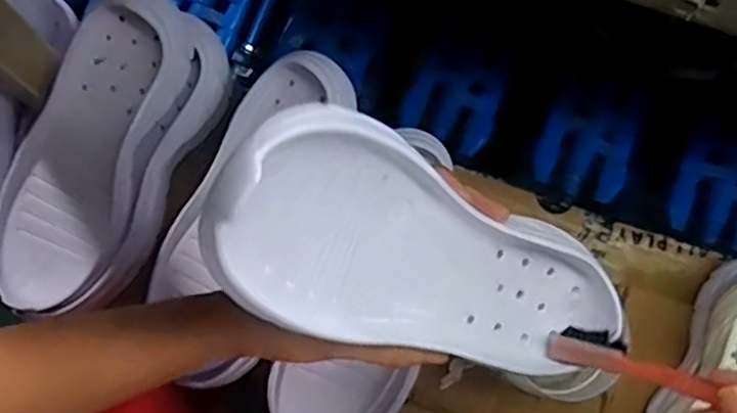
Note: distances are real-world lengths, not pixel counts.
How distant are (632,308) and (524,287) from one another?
27.5 centimetres

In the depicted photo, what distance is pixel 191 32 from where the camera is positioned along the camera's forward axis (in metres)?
0.552

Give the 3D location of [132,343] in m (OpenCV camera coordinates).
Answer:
(-0.124, 0.072, 0.376)

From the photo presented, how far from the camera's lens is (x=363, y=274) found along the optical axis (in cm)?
34.6

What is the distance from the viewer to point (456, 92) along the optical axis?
0.731 meters

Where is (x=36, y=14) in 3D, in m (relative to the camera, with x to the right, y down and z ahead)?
(-0.285, -0.164, 0.614)

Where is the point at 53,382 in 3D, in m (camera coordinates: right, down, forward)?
(-0.159, 0.089, 0.362)

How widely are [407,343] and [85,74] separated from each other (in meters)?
0.357

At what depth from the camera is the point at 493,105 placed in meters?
0.737

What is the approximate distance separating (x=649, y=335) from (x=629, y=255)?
2.98 inches

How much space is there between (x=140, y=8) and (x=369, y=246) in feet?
0.945

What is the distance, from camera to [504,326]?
401 millimetres

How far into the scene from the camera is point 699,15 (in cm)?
36.9

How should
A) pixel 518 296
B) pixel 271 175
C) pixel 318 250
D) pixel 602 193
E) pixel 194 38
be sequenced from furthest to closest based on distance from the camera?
pixel 602 193
pixel 194 38
pixel 518 296
pixel 318 250
pixel 271 175

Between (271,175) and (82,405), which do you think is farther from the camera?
(82,405)

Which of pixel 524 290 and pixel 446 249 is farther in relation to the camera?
pixel 524 290

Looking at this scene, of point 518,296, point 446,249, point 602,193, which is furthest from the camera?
point 602,193

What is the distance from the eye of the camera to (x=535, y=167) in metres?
0.714

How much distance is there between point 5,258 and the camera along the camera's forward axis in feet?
1.910

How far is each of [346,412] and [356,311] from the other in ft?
0.875

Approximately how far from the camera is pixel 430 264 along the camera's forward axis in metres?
0.364

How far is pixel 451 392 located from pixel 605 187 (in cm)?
26.2

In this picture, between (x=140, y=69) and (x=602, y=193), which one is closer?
(x=140, y=69)
